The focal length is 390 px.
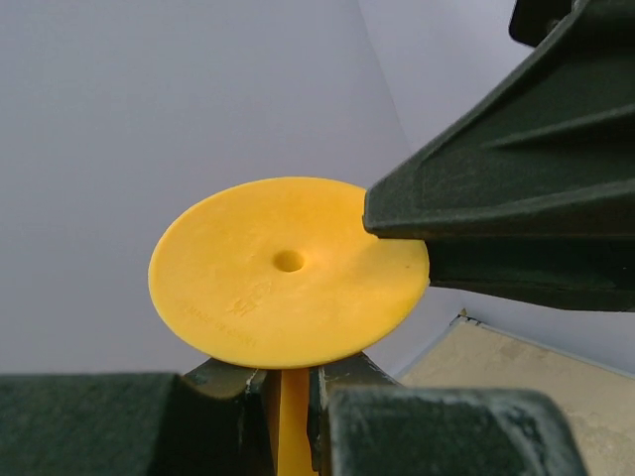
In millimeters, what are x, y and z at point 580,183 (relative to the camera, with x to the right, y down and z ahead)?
(54, -12, 80)

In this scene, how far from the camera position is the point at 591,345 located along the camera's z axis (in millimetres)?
701

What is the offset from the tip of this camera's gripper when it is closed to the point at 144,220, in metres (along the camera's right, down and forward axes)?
(-0.259, -0.056, 0.428)

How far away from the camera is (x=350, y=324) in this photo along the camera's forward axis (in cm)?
8.7

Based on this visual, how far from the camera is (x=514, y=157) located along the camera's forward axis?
0.287ft

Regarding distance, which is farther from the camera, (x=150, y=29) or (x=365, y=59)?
(x=365, y=59)

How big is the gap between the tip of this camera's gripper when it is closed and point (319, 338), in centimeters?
6.5

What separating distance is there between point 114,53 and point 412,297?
23.67 inches

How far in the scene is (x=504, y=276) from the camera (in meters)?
0.107

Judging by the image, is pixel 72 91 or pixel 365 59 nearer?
pixel 72 91

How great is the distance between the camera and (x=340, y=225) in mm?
113

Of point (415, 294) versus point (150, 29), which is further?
point (150, 29)

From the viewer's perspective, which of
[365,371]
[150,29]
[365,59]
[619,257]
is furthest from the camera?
[365,59]

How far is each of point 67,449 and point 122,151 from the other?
0.604 m

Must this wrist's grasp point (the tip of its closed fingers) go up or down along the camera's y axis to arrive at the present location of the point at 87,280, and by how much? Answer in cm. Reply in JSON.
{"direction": "down", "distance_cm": 3.1}

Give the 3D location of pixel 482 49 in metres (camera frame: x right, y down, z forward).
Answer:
(0.247, -0.297, 0.591)

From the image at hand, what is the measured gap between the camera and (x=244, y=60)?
62.1 cm

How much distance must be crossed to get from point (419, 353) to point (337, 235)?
84.6 cm

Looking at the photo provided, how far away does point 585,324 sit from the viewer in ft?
2.276

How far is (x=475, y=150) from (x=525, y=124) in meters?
0.013

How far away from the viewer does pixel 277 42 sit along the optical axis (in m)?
0.644

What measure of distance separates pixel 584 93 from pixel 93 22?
2.029 feet

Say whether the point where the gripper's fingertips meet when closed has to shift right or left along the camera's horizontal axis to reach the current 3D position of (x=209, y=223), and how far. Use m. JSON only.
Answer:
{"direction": "left", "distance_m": 0.024}

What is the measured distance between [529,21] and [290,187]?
5.87 inches

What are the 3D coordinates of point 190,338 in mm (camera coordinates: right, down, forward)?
(-29, 21, 83)

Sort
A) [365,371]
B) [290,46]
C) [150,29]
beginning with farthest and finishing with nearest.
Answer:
[290,46] → [150,29] → [365,371]

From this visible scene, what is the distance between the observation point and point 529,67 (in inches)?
3.64
